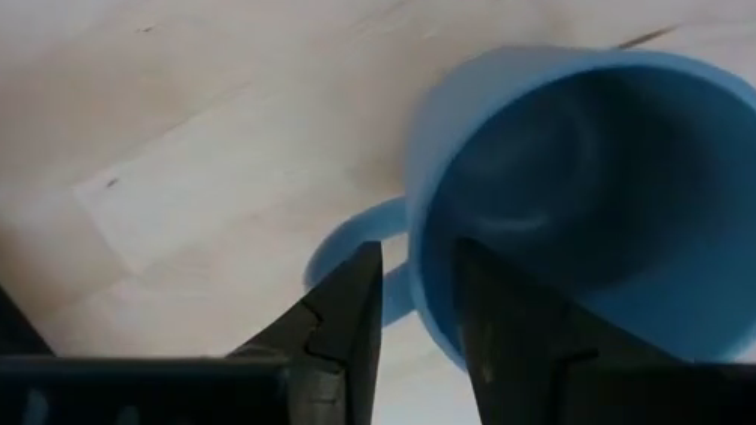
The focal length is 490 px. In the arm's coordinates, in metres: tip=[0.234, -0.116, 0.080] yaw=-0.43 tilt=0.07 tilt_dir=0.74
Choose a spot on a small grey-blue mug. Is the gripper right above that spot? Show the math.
Small grey-blue mug: at (615, 193)
Spot straight below the gripper: (380, 159)
Error right in the image ~ 0.082 m
Error up in the image ~ -0.006 m
Image right, in the arm's axes = (cos(yaw), sin(yaw)) = (cos(-0.43), sin(-0.43)) = (0.909, -0.417)
Image up, in the arm's axes = (-sin(yaw), cos(yaw)) = (0.417, 0.909)
Move = error right * image right + error up * image up = 0.082 * (0.909, -0.417) + (-0.006) * (0.417, 0.909) = (0.072, -0.040) m
Goal = tip + move = (0.234, -0.116) + (0.072, -0.040) = (0.306, -0.156) m
Distance to move = sqrt(0.072**2 + (-0.040)**2) = 0.082 m
Lined up (within 0.02 m)? 0.082 >= 0.02, so no
